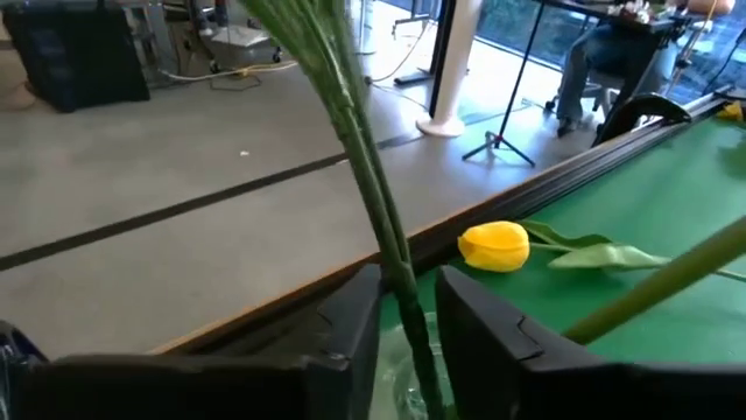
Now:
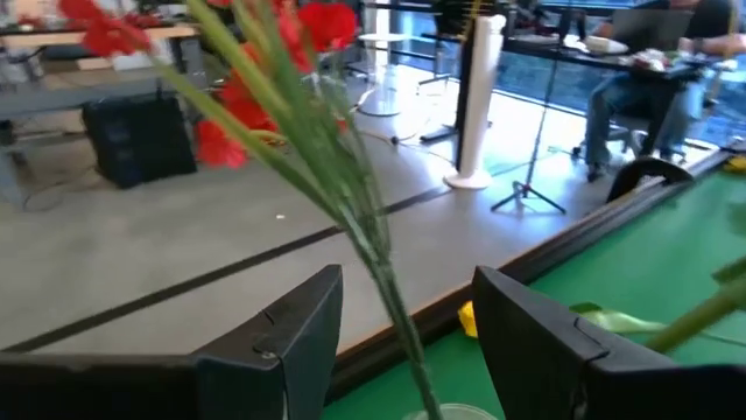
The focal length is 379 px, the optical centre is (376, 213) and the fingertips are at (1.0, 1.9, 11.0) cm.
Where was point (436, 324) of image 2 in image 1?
[423, 256]
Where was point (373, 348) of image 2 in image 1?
[352, 276]
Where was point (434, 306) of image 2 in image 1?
[417, 236]
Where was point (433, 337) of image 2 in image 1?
[423, 268]
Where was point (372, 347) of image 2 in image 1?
[353, 275]
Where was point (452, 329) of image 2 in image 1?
[445, 260]
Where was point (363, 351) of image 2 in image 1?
[346, 279]
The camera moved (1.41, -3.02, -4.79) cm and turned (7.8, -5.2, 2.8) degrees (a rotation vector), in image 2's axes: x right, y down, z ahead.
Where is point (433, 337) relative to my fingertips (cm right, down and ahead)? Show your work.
In image 1: (423, 268)
Lens distortion: small
Corrected for the turn = (423, 268) rotated by (-7.8, 5.2, -2.8) degrees = (464, 320)
Parallax in x = 464 − 433 = 31 px
Pixels from centre = 464 − 376 = 88 px
Depth = (focal length × move right − pixels from centre × move ahead) ÷ parallax = (379 × 1.41 − 88 × (-4.79)) ÷ 31 = (534.39 − (-421.52)) ÷ 31 = 955.91 ÷ 31 = 30.8 cm
Right of the camera = (x − centre x) × depth ÷ focal length = (433 − 376) × 30.8 ÷ 379 = 4.6 cm
Down from the camera = (y − centre y) × depth ÷ focal length = (337 − 213) × 30.8 ÷ 379 = 10.1 cm
Offset = (right, down, depth) − fingertips = (4.6, 10.1, 30.8) − (1.0, 1.9, 11.0) = (3.6, 8.2, 19.8) cm
Between the fingers? no
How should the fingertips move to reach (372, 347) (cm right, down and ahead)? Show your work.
In image 1: (353, 275)
Lens distortion: small
Corrected for the turn = (353, 275) rotated by (-7.8, 5.2, -2.8) degrees = (392, 330)
Parallax in x = 392 − 372 = 20 px
Pixels from centre = 392 − 376 = 16 px
Depth = (focal length × move right − pixels from centre × move ahead) ÷ parallax = (379 × 1.41 − 16 × (-4.79)) ÷ 20 = (534.39 − (-76.64)) ÷ 20 = 611.03 ÷ 20 = 30.6 cm
Right of the camera = (x − centre x) × depth ÷ focal length = (372 − 376) × 30.6 ÷ 379 = -0.3 cm
Down from the camera = (y − centre y) × depth ÷ focal length = (347 − 213) × 30.6 ÷ 379 = 10.8 cm
Offset = (right, down, depth) − fingertips = (-0.3, 10.8, 30.6) − (1.0, 1.9, 11.0) = (-1.3, 8.9, 19.6) cm
Between the fingers? no
